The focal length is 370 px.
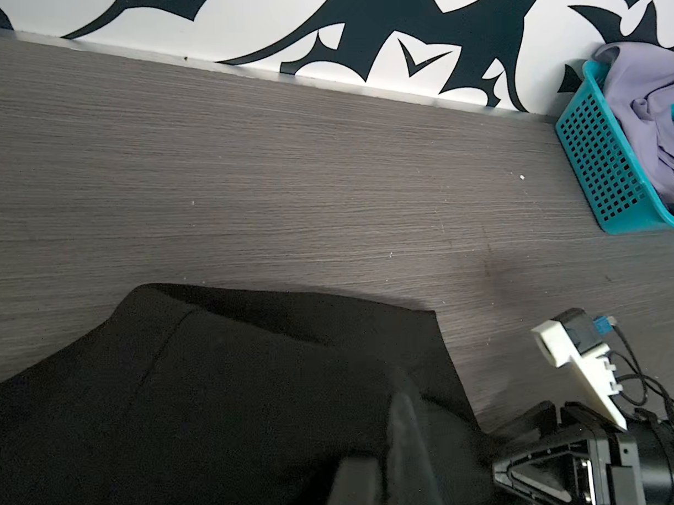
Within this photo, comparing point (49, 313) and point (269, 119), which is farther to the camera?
point (269, 119)

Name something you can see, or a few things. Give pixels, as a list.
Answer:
- lavender skirt [667, 122]
- cloth [180, 408]

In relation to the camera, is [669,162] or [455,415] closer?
[455,415]

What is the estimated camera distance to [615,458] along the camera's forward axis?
0.884 feet

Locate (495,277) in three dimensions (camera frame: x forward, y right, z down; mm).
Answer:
(438, 195, 28)

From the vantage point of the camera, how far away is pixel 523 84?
21.64 inches

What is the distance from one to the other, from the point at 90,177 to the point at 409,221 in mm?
315

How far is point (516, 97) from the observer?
0.575m

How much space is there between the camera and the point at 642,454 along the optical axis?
277mm

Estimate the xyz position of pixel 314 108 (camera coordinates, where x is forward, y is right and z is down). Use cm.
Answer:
(44.9, -2.6, -16.8)

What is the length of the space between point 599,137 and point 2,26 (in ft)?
2.389

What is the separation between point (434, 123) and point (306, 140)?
196 millimetres

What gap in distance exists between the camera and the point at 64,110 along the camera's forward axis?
1.189 ft

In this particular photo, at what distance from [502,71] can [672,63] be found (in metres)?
0.292

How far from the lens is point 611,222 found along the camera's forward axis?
50.3cm

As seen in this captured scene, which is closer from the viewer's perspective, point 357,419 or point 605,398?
point 357,419

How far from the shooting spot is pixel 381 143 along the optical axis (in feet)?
1.512

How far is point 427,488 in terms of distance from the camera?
2.65 inches
